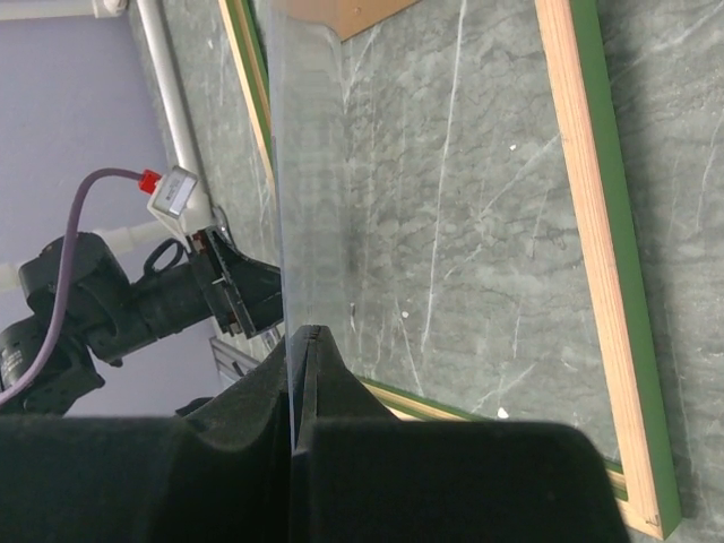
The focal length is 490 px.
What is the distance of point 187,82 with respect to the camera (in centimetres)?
65.5

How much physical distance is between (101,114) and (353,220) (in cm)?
61.9

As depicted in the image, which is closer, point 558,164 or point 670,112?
point 670,112

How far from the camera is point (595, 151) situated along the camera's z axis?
0.223 m

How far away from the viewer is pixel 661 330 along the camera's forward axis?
0.243 metres

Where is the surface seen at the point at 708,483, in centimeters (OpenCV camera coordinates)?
(16.7, 10.2, 24.7)

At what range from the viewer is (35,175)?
76.0cm

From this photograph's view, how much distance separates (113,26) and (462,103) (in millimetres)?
770

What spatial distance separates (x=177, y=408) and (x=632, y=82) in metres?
0.914

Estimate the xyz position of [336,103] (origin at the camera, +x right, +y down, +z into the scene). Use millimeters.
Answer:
(-21, -132, 384)

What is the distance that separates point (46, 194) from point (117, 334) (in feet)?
1.692

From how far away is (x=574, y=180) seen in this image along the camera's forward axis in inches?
9.20

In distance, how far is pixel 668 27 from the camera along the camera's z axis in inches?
8.06

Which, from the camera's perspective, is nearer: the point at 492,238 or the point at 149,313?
the point at 492,238

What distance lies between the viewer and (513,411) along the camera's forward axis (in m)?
0.340

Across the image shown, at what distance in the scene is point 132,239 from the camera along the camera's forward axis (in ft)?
2.147

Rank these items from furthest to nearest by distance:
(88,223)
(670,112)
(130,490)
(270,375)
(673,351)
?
(88,223)
(673,351)
(670,112)
(270,375)
(130,490)
